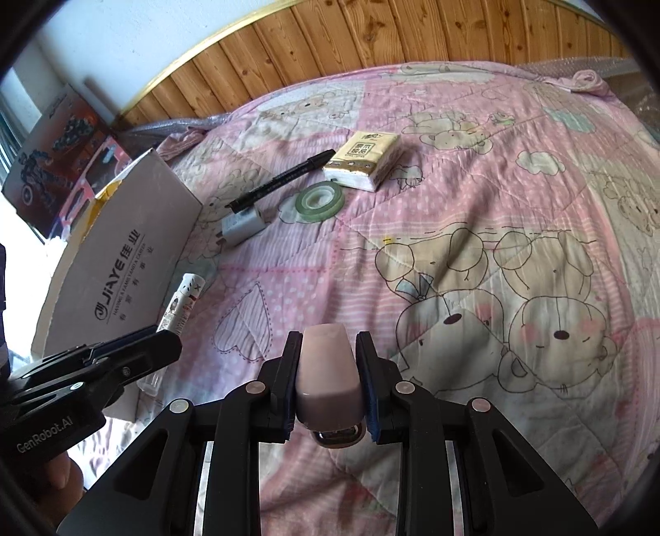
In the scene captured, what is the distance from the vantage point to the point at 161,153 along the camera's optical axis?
473 millimetres

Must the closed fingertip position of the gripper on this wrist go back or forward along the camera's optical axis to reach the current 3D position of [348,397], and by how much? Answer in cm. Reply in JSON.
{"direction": "back", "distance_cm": 5.0}

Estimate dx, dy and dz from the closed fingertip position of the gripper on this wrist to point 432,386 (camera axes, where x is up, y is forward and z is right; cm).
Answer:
(-3.1, 0.3, 6.2)

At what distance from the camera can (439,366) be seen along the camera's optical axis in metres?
0.136

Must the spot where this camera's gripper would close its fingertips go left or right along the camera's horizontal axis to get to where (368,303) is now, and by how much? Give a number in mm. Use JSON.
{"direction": "right", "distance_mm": 28}

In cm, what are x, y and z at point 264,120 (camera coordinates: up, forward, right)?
(30.4, 43.0, -12.3)

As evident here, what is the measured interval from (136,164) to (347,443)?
32.9 cm

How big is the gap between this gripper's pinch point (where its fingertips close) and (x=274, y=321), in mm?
77

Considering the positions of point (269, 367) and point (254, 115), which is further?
point (254, 115)

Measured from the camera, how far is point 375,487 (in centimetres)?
10.9

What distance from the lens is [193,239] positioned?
0.978 feet

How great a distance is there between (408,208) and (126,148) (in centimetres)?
84.0

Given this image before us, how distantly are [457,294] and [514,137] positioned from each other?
0.735ft

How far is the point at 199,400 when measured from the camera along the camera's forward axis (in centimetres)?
17.7

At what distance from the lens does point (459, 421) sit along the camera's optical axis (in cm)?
6.3

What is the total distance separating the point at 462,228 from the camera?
176 mm

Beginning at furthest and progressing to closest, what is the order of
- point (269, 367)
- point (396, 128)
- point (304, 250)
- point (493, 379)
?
point (396, 128) → point (304, 250) → point (493, 379) → point (269, 367)

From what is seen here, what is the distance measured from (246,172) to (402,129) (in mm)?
222

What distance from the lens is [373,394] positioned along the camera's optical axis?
7.6 cm

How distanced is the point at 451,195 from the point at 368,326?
0.134 m

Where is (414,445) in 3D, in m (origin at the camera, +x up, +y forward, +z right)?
(-0.045, 0.052, 0.023)

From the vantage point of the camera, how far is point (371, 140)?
0.233 m

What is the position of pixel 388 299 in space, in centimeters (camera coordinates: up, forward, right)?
(-1.8, 17.0, 4.2)

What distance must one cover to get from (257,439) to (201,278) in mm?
111

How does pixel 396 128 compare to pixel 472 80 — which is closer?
pixel 396 128

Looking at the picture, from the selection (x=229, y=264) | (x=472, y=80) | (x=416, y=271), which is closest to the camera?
(x=416, y=271)

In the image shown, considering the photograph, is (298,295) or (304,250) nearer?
(298,295)
